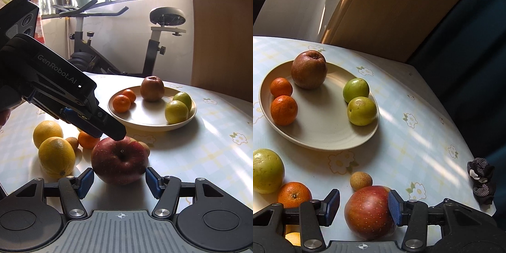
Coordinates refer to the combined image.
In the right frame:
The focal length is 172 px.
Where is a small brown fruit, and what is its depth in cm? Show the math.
Position in the image: (361, 181)
Endpoints: (350, 183), (370, 176)
Size in the image = √((370 - 350)² + (183 - 176)²) = 21 px
True size ≈ 2.5 cm
Distance = focal length · true size / size in the image = 172 · 2.5 / 21 = 20.5 cm
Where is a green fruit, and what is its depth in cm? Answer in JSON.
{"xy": [263, 171], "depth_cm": 13.1}
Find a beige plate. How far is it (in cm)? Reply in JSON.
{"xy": [321, 132], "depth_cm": 22.0}
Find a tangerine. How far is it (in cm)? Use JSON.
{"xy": [294, 194], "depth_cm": 14.4}
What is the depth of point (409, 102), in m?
0.379
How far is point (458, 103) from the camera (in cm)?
48.5
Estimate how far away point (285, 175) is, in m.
0.174
